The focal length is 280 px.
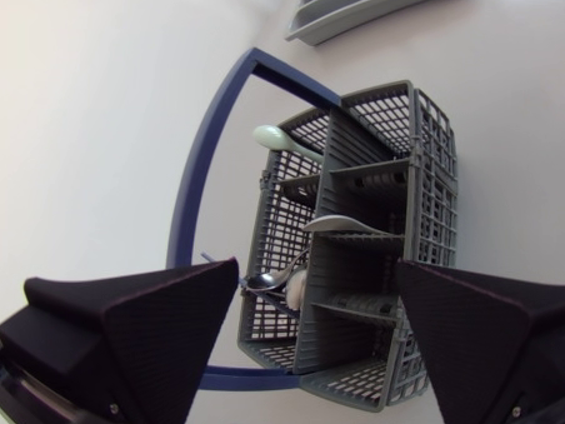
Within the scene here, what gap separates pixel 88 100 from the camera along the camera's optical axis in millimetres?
500

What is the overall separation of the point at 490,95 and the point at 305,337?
289 millimetres

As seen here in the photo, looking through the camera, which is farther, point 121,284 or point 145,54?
point 145,54

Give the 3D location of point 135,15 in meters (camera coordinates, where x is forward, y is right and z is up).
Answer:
(0.534, -0.404, 0.493)

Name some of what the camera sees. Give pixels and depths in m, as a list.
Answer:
- basket [428,176]: 0.165 m
- spoon [340,223]: 0.189 m

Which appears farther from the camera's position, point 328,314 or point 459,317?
point 328,314

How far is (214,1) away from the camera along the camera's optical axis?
673 mm

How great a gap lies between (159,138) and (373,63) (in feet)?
1.66

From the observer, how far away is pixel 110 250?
555mm

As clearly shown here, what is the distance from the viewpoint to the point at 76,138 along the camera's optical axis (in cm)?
49.4

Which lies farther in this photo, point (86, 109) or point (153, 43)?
point (153, 43)

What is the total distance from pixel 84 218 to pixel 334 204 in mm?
567

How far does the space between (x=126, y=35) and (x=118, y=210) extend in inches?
17.01

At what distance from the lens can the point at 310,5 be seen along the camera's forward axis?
0.45 m

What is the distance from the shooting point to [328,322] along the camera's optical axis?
20.3cm

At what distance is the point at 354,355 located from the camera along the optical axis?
0.736ft

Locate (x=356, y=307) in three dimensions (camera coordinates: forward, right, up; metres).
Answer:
(0.188, 0.051, -0.068)

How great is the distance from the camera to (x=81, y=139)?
50.2 centimetres
